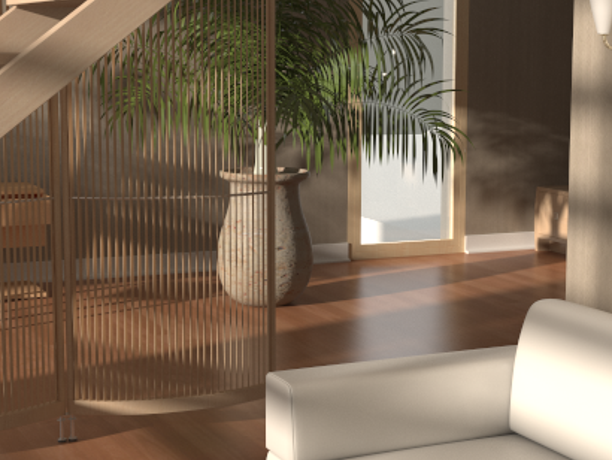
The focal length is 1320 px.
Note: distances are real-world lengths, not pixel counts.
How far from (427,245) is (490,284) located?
3.93 feet

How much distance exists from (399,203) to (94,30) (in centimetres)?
567

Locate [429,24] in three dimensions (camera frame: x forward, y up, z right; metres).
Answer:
(8.85, 1.38, 0.83)

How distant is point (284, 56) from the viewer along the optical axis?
22.9ft

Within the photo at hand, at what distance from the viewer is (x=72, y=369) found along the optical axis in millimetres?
4748

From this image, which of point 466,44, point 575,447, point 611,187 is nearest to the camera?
point 575,447

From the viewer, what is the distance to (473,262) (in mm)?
8746

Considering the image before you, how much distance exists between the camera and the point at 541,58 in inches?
363

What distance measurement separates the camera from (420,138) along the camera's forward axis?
29.3 feet

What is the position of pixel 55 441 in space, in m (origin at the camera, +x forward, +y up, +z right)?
(4.79, -0.74, -0.87)

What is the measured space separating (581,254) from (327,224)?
4.81 metres

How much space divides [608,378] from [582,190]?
0.99m

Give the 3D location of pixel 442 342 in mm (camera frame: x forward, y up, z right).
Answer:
(6310, -540, 654)

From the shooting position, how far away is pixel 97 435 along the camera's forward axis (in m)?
4.85

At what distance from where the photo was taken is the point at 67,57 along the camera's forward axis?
337cm

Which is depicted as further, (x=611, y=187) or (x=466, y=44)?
(x=466, y=44)

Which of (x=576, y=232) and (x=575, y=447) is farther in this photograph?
(x=576, y=232)

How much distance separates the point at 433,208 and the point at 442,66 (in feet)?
3.17

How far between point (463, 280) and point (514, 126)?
1.62 m

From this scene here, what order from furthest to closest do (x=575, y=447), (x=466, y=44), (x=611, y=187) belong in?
(x=466, y=44)
(x=611, y=187)
(x=575, y=447)

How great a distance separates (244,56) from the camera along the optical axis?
6.99 m

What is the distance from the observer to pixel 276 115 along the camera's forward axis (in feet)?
20.4
